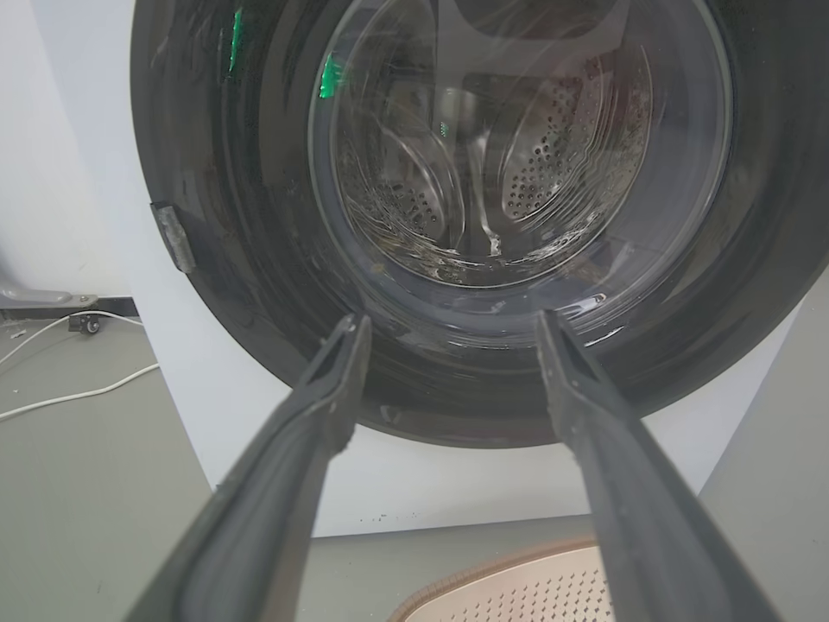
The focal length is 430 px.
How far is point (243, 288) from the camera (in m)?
0.307
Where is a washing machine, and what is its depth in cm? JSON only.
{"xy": [259, 152], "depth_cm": 27.9}
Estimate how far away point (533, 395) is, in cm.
38.7
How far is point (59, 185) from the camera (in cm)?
81.0
